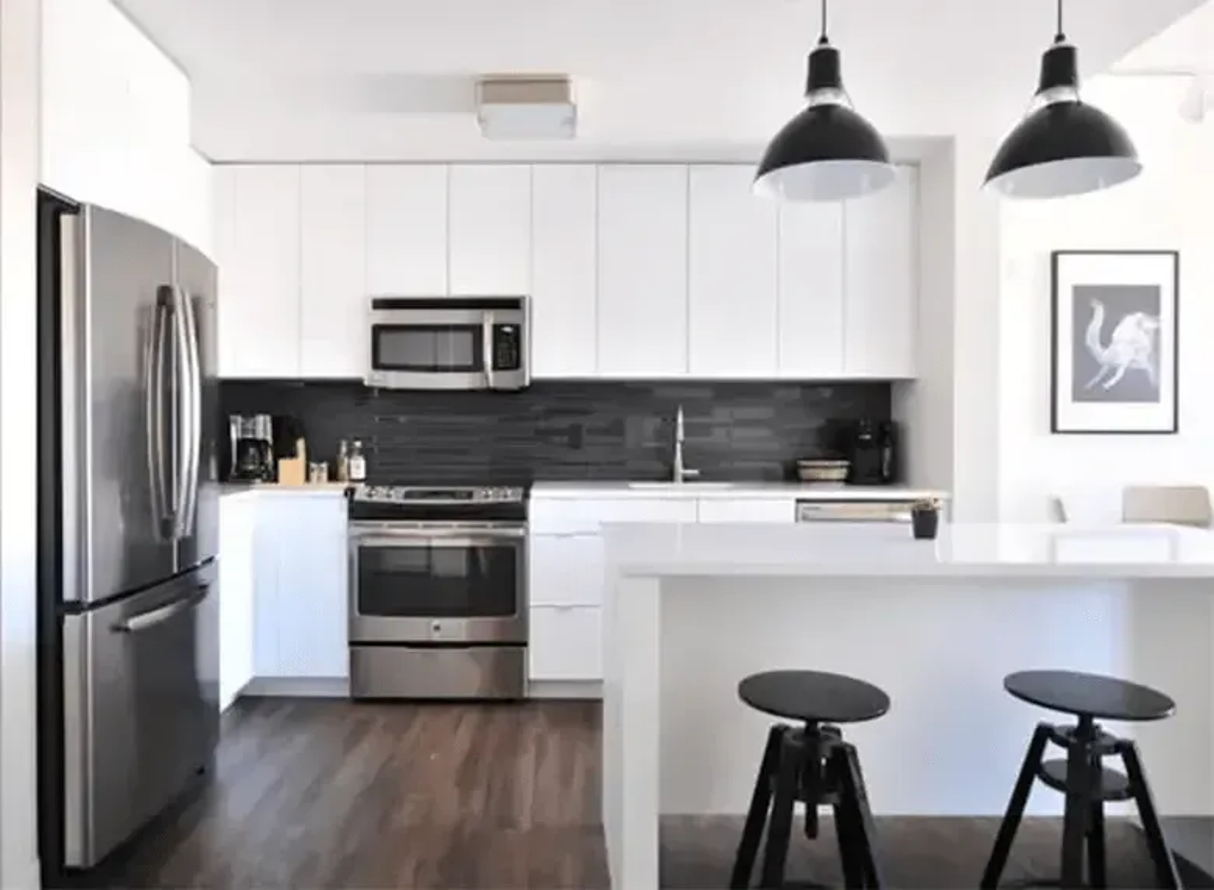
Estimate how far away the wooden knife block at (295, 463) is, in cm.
449.6
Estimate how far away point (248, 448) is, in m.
4.613
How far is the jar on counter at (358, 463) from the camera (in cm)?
462.5
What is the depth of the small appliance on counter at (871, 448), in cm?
470.3
